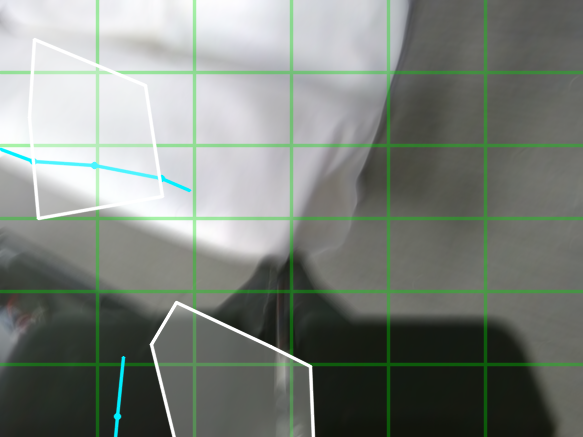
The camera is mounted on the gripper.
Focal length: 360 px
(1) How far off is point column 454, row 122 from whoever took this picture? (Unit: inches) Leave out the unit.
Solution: 6
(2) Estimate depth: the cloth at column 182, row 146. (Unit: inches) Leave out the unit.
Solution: 6
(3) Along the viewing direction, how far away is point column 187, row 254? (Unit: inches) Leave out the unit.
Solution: 11
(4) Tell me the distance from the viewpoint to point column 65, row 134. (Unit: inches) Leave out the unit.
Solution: 7
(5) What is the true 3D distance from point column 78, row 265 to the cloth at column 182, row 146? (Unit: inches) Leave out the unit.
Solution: 11
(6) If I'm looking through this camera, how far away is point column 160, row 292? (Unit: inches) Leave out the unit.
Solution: 12
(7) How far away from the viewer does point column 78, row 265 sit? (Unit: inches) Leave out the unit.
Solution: 14
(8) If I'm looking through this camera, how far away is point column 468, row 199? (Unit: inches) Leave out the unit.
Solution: 6
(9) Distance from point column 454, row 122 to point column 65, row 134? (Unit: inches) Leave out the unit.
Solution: 7
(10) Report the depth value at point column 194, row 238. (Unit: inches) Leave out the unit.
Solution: 6
